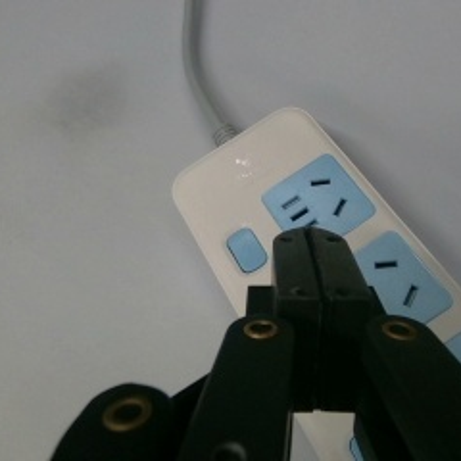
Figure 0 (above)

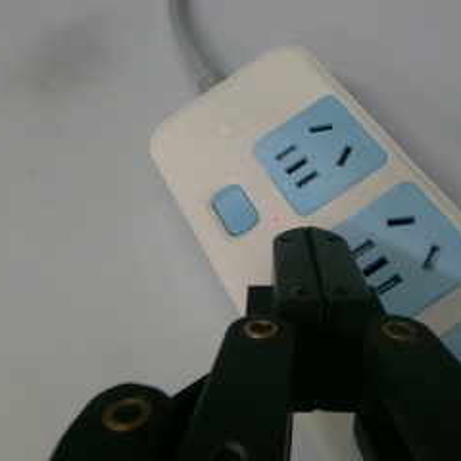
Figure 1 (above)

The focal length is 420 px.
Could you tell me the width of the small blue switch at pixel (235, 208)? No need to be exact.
1 cm.
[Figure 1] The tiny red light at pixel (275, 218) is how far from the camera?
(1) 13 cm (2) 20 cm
(1) 13 cm
